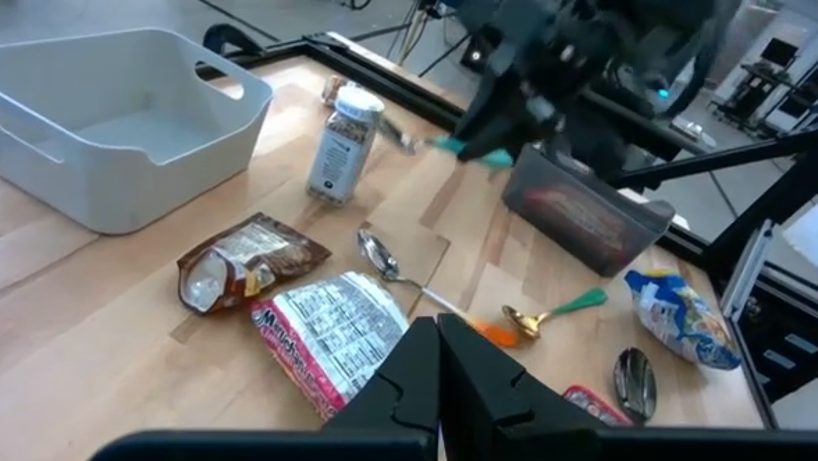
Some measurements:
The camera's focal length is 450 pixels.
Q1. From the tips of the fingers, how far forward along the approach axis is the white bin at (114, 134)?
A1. Roughly 32.8 centimeters.

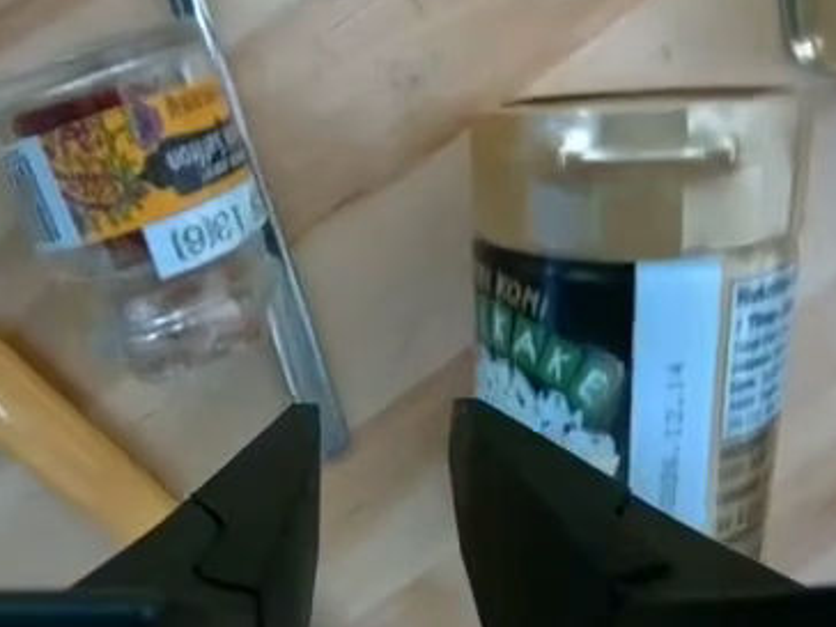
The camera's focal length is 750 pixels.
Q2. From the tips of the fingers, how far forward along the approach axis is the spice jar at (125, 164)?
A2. Roughly 1.8 centimeters.

